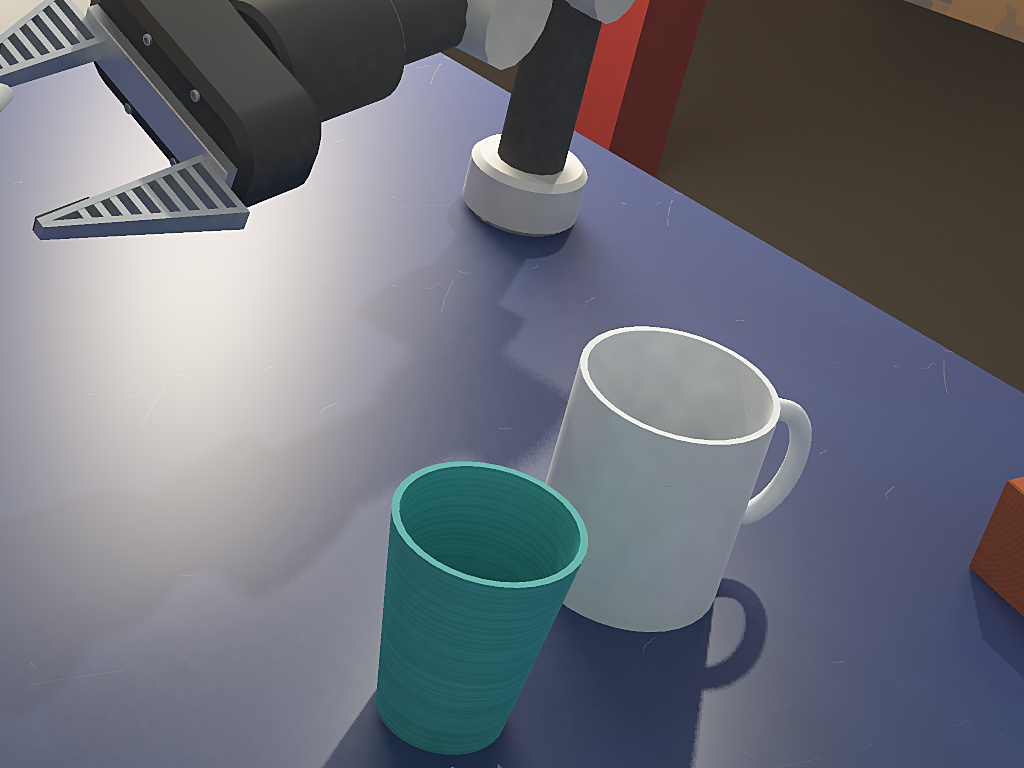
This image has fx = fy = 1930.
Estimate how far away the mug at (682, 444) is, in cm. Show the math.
Physical size ≈ 13.4 cm
Endpoints: (630, 630), (712, 342)
Apparent size = √((712 − 630)² + (630 − 342)²) = 299 px
Distance from the camera = focal length × physical size ÷ apparent size = 1930 × 13.4 ÷ 299 = 86.5 cm
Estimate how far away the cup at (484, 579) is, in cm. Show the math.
Physical size ≈ 11.3 cm
Endpoints: (471, 752), (494, 465)
Apparent size = √((494 − 471)² + (752 − 465)²) = 288 px
Distance from the camera = focal length × physical size ÷ apparent size = 1930 × 11.3 ÷ 288 = 75.7 cm
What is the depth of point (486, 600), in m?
0.701
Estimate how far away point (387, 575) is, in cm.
73.3
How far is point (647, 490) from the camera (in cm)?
80.6
